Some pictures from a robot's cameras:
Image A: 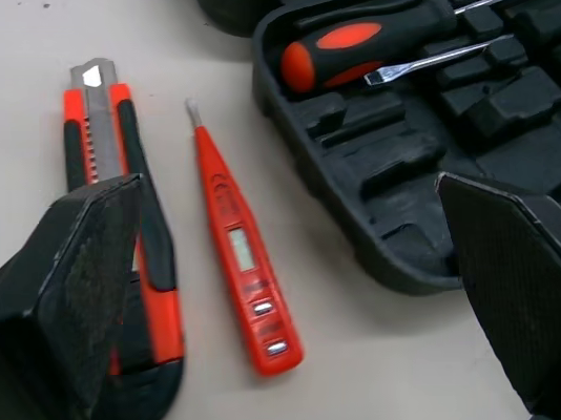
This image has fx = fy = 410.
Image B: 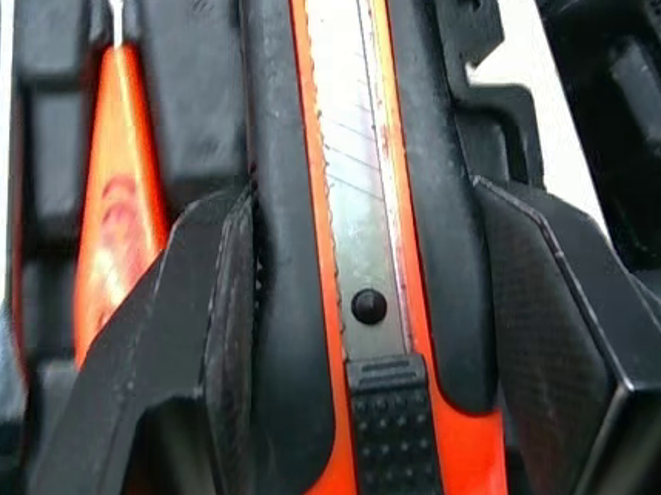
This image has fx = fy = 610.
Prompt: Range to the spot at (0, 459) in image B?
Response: Approx. 93 millimetres.

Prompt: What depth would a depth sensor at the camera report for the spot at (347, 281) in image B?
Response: Approx. 88 millimetres.

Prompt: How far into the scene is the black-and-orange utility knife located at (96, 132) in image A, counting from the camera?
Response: Approx. 170 millimetres.

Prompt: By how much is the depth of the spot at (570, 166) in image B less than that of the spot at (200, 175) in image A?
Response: 31 millimetres.

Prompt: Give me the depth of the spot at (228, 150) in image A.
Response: Approx. 180 millimetres.

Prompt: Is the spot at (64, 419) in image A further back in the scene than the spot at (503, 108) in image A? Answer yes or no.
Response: No.

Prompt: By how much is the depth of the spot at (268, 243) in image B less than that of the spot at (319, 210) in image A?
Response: 85 millimetres.

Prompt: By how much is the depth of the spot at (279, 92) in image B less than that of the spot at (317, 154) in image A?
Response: 67 millimetres.

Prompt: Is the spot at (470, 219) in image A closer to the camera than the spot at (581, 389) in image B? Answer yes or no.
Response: No.

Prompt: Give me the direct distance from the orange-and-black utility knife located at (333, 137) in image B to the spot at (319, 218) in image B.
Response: Approx. 13 millimetres.

